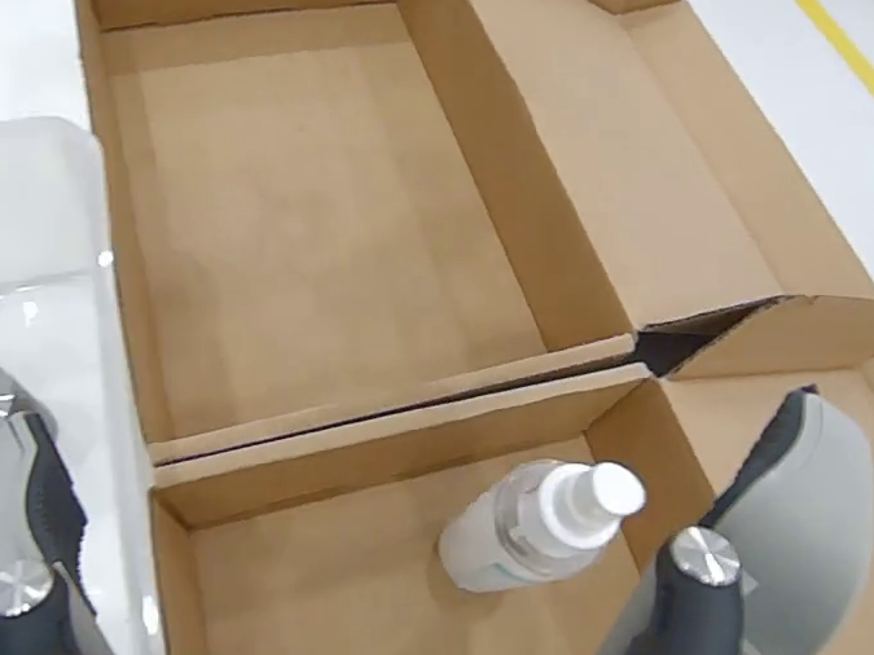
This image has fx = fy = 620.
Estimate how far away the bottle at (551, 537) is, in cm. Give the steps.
True size ~ 3.9 cm
Opposite edges: (504, 478), (580, 573)
Apparent size = sqrt((580 - 504)**2 + (573 - 478)**2) = 122 px
Depth = focal length * true size / apparent size = 620 * 3.9 / 122 = 19.8 cm
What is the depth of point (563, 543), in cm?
18.7
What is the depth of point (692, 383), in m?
0.275
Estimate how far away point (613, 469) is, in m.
0.168
